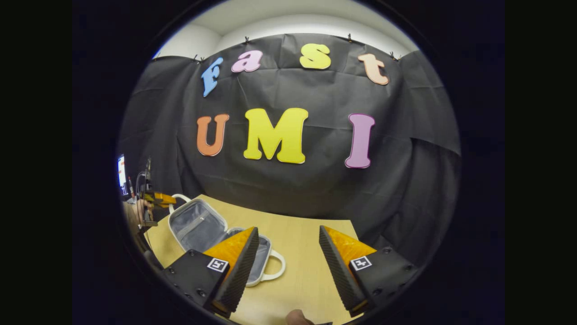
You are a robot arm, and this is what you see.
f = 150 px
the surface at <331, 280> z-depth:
42.6cm
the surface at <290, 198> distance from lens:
86.1cm
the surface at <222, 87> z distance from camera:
77.8cm
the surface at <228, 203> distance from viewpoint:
100.2cm
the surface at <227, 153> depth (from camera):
88.9cm
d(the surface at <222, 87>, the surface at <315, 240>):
121.5cm
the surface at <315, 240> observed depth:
68.2cm
